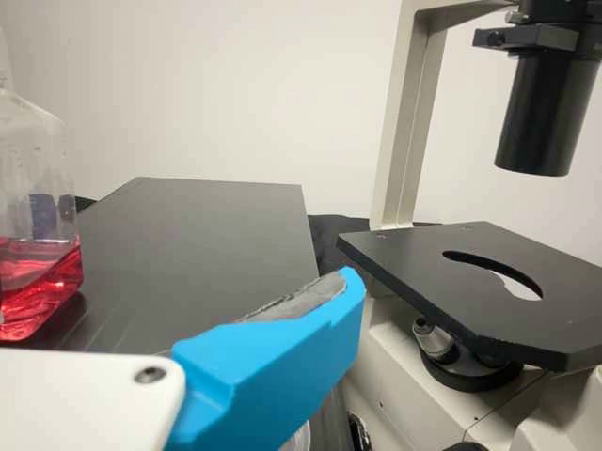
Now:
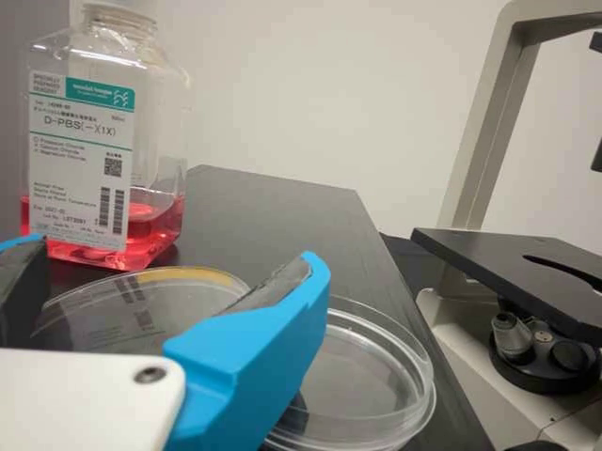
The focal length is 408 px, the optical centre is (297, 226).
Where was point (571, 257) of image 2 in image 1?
[494, 246]
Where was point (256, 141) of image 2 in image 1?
[198, 141]
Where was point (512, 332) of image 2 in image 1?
[431, 335]
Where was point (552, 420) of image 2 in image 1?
[476, 419]
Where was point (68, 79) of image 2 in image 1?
out of view
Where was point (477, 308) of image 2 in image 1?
[411, 304]
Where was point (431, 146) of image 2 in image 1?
[374, 131]
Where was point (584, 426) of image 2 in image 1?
[505, 421]
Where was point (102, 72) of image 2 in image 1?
out of view
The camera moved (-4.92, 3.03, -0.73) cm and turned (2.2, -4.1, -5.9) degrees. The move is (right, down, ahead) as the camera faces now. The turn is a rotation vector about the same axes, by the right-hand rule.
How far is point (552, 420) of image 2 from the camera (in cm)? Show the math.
Same point in image 1: (476, 419)
Lens distortion: small
Corrected for the turn = (476, 419) rotated by (-2.2, 4.1, 5.9) degrees = (493, 466)
Parallax in x = 493 - 552 = -59 px
Pixels from centre = 493 - 297 = 196 px
Depth = (focal length * move right - pixels from centre * move ahead) / parallax = (408 * (-4.92) - 196 * (-0.73)) / (-59) = (-2007.36 - (-143.08)) / (-59) = -1864.28 / (-59) = 31.6 cm
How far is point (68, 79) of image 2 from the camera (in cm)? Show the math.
Same point in image 1: out of view, so can't triangulate
Depth: about 22.5 cm
